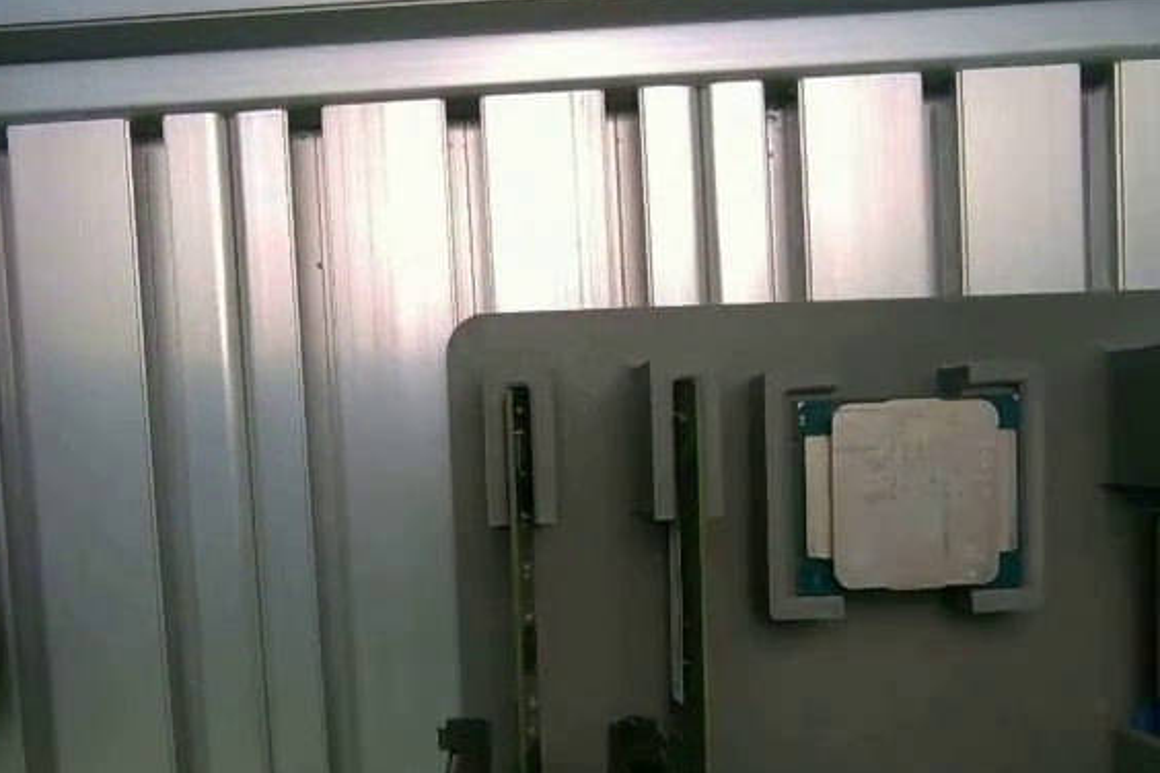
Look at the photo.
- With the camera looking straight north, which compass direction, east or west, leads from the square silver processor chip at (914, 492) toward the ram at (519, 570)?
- West.
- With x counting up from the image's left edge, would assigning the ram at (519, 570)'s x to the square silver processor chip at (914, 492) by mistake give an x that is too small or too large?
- Too small.
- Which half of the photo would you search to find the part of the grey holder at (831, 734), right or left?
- Right.
